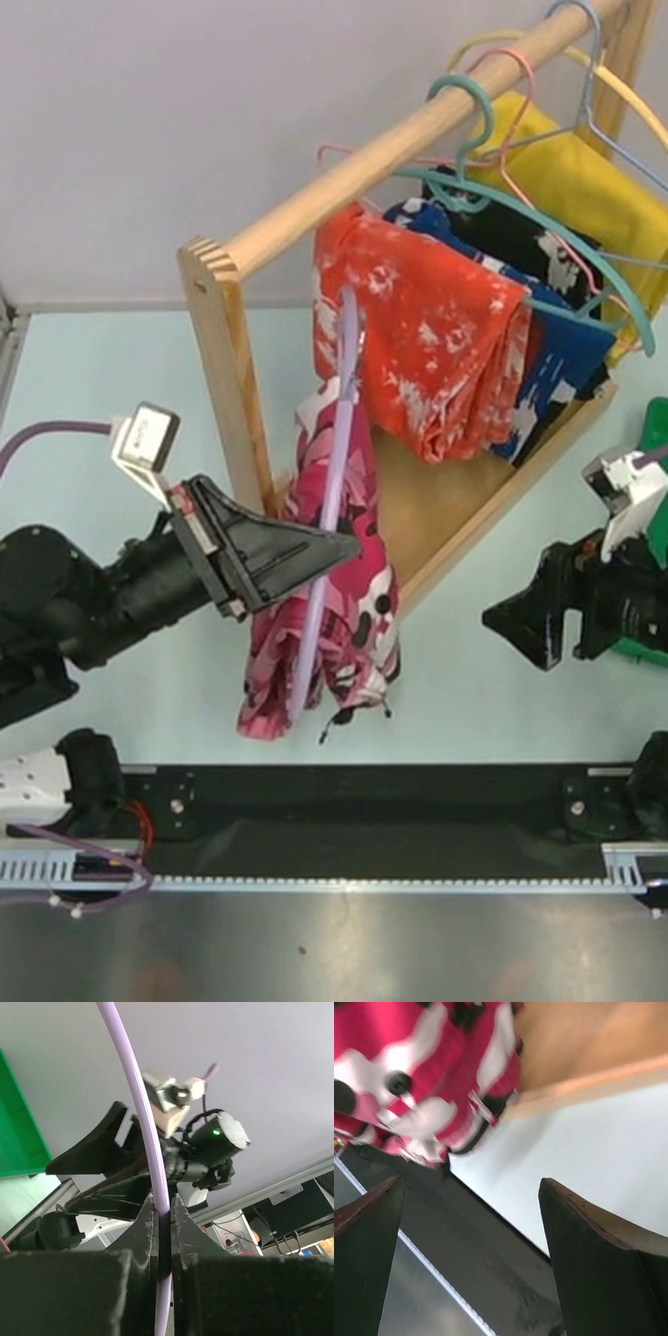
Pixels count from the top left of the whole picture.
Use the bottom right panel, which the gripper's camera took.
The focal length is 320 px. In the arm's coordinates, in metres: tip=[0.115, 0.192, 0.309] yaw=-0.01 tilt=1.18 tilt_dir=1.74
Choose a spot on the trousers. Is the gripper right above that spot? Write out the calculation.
Trousers: pixel (372, 1041)
Going straight down, the gripper lands at: (565, 1212)
Error right in the image: about -0.062 m
Error up in the image: about 0.090 m
Image right, in the arm's axes = (cos(yaw), sin(yaw)) = (cos(-0.01), sin(-0.01)) = (1.000, -0.010)
Image up, in the arm's axes = (-sin(yaw), cos(yaw)) = (0.010, 1.000)
Move = error right * image right + error up * image up = -0.062 * (1.000, -0.010) + 0.090 * (0.010, 1.000) = (-0.061, 0.091) m
Target = tip + move = (0.115, 0.192) + (-0.061, 0.091) = (0.054, 0.283) m
Distance to move = sqrt((-0.061)^2 + 0.091^2) = 0.110 m
Lined up (within 0.02 m)? 0.110 >= 0.02, so no
